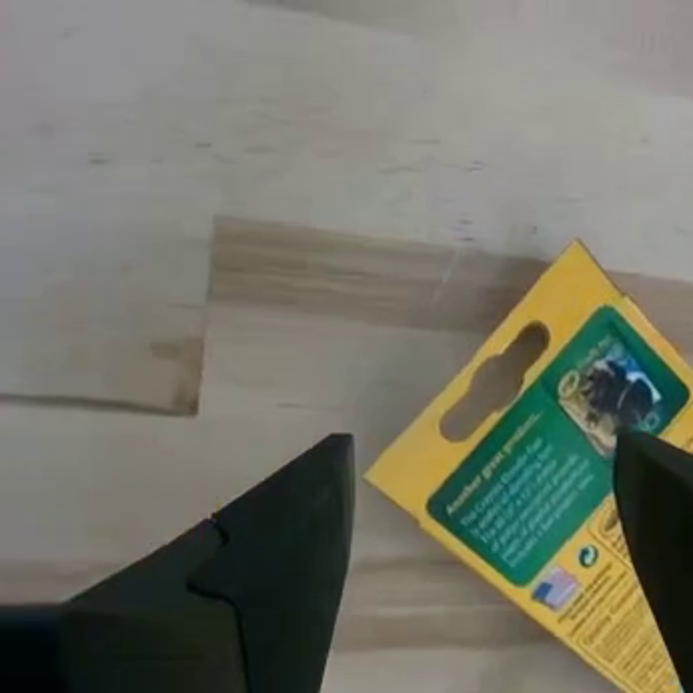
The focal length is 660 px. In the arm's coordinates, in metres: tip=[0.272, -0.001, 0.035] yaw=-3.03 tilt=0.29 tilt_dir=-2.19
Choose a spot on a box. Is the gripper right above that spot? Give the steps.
Box: pixel (505, 489)
Where the gripper would land: (454, 421)
Gap right in the image: about 0.013 m
Gap up in the image: about -0.018 m
Image right, in the arm's axes = (cos(yaw), sin(yaw)) = (cos(-3.03), sin(-3.03)) = (-0.994, -0.111)
Image up, in the arm's axes = (-sin(yaw), cos(yaw)) = (0.111, -0.994)
Move = gap right * image right + gap up * image up = 0.013 * (-0.994, -0.111) + (-0.018) * (0.111, -0.994) = (-0.015, 0.016) m
Goal = tip + move = (0.272, -0.001) + (-0.015, 0.016) = (0.257, 0.015) m
Length of the move = sqrt((-0.015)^2 + 0.016^2) = 0.022 m
Lined up (within 0.02 m)? 0.022 >= 0.02, so no
